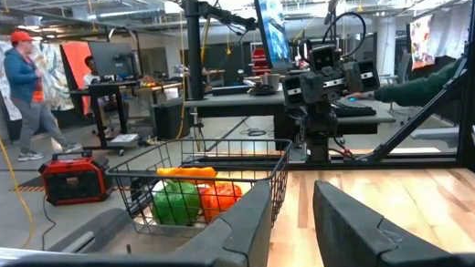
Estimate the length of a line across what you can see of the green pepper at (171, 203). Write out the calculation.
True size ≈ 7.4 cm
Edge pixels: (154, 203), (199, 203)
Size in pixels = 199 − 154 = 45 px
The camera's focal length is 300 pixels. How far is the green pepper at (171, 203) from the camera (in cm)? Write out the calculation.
Distance from the camera = focal length × true size / size in pixels = 300 × 7.4 / 45 = 49.3 cm
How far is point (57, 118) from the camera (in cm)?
404.3
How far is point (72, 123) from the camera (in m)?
4.18
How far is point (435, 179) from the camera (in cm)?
62.3
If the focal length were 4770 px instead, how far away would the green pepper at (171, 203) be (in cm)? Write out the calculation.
Distance from the camera = focal length × true size / size in pixels = 4770 × 7.4 / 45 = 784.4 cm
